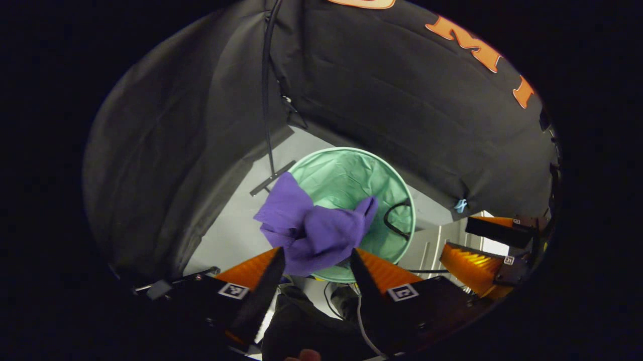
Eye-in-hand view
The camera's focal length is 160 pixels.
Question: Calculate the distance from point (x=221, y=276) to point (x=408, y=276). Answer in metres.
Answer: approximately 0.128 metres

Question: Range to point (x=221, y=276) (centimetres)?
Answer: approximately 7.6 centimetres

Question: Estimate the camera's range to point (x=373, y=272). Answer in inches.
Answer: approximately 3.7 inches

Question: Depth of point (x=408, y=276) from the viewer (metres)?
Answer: approximately 0.080 metres

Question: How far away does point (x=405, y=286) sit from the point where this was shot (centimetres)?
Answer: approximately 6.5 centimetres

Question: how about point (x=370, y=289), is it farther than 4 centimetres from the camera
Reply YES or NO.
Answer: YES

